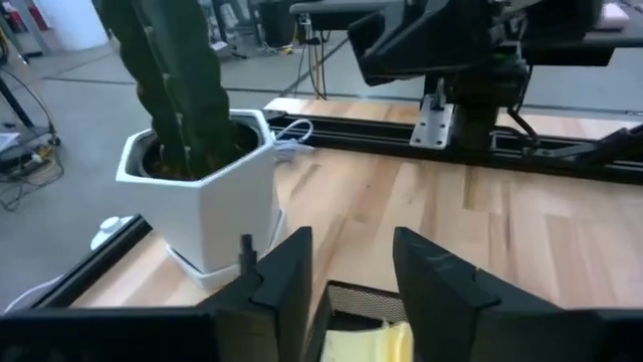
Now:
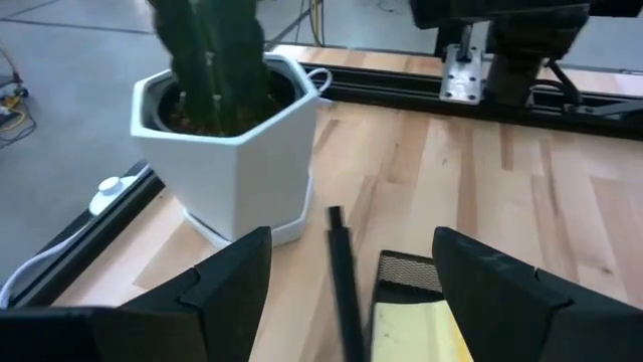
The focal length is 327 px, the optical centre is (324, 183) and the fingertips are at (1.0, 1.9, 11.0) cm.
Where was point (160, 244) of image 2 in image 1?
[146, 275]
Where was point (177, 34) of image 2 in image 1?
[155, 100]
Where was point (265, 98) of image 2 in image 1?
[232, 147]
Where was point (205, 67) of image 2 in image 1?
[177, 125]
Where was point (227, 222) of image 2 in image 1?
[199, 256]
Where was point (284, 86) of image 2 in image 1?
[252, 138]
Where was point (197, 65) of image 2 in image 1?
[173, 124]
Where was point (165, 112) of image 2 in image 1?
[150, 160]
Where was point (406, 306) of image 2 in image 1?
[354, 333]
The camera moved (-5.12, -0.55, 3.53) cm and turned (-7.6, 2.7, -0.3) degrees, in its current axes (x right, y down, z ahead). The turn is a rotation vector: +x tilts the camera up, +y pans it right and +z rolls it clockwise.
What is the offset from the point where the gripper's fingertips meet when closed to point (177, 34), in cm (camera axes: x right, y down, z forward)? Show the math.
Same point in image 1: (155, 100)
Lens distortion: small
With the camera's turn undone = (155, 100) rotated by (7.6, -2.7, 0.3) degrees = (127, 48)
Shift in x = 127 - 177 = -50 px
Pixels from centre = 127 - 324 = -197 px
Depth = (focal length · move right - pixels from centre · move ahead) / shift = (327 · (-5.12) - (-197) · 3.53) / (-50) = (-1674.24 - (-695.41)) / (-50) = -978.83 / (-50) = 19.6 cm
Right of the camera ≈ -8.9 cm
Down from the camera ≈ -9.0 cm
From the fingertips = (right, down, depth) - fingertips = (-8.9, -9.0, 19.6) - (1.0, 1.9, 11.0) = (-9.9, -10.9, 8.6) cm
Would the fingertips close on that exact spot? no
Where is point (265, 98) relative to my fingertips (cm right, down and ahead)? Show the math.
Same point in image 1: (232, 147)
Lens distortion: small
With the camera's turn undone = (232, 147) rotated by (7.6, -2.7, 0.3) degrees = (213, 101)
Shift in x = 213 - 265 = -52 px
Pixels from centre = 213 - 324 = -111 px
Depth = (focal length · move right - pixels from centre · move ahead) / shift = (327 · (-5.12) - (-111) · 3.53) / (-52) = (-1674.24 - (-391.83)) / (-52) = -1282.41 / (-52) = 24.7 cm
Right of the camera = (x - centre x) · depth / focal length = (265 - 324) · 24.7 / 327 = -4.5 cm
Down from the camera = (y - centre y) · depth / focal length = (98 - 183) · 24.7 / 327 = -6.4 cm
From the fingertips = (right, down, depth) - fingertips = (-4.5, -6.4, 24.7) - (1.0, 1.9, 11.0) = (-5.5, -8.3, 13.7) cm
Would the fingertips close on that exact spot? no
